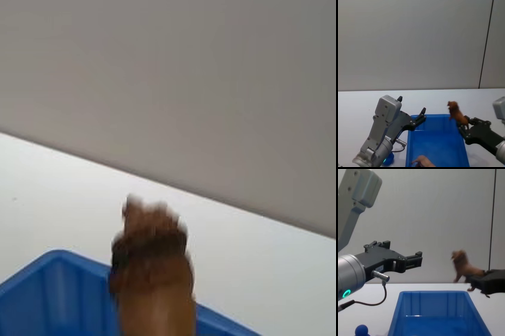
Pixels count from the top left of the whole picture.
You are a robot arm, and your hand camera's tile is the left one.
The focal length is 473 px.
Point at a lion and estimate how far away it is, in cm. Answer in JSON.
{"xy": [154, 302], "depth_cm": 16.8}
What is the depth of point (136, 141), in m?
0.601
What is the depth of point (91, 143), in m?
0.643
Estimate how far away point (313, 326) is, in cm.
40.2
